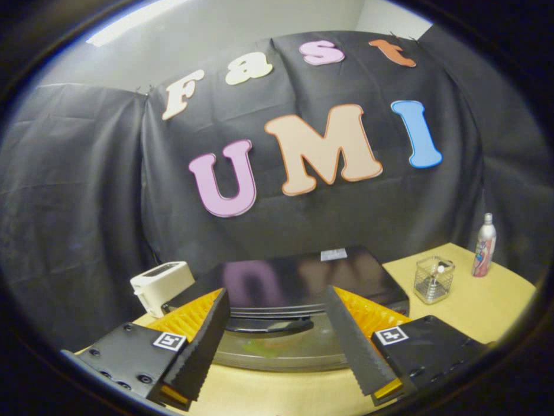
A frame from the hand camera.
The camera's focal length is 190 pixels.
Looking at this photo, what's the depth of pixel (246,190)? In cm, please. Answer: 69.4
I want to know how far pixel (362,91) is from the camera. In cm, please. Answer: 54.1
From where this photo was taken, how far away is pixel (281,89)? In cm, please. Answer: 61.9
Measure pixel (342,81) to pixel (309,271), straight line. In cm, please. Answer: 75.3
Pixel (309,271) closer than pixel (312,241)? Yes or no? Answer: yes
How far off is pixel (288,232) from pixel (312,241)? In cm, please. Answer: 9.1
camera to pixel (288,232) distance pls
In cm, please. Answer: 66.9
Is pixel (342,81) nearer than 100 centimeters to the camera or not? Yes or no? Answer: yes
